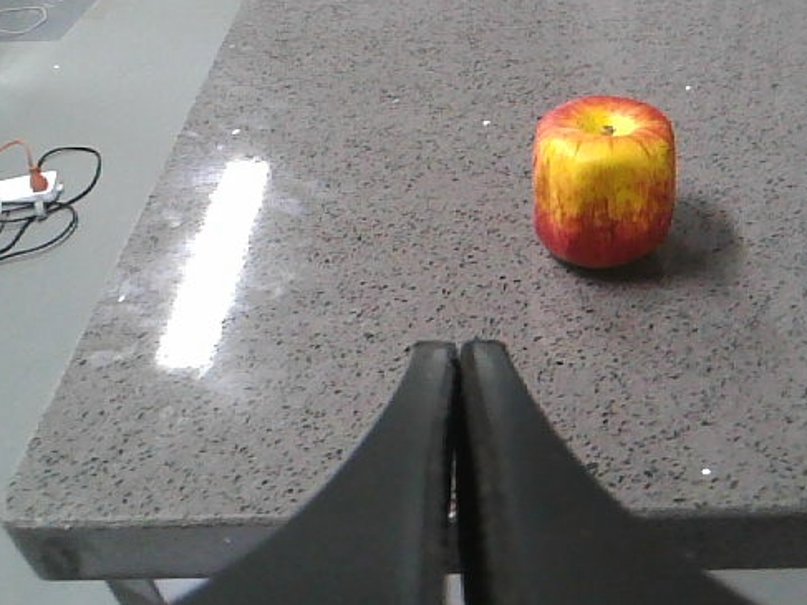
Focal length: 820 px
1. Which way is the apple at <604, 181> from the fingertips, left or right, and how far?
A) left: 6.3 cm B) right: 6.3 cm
B
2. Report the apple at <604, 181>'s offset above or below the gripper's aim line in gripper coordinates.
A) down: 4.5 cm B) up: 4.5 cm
A
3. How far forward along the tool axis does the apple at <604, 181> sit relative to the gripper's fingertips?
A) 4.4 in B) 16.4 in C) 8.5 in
C
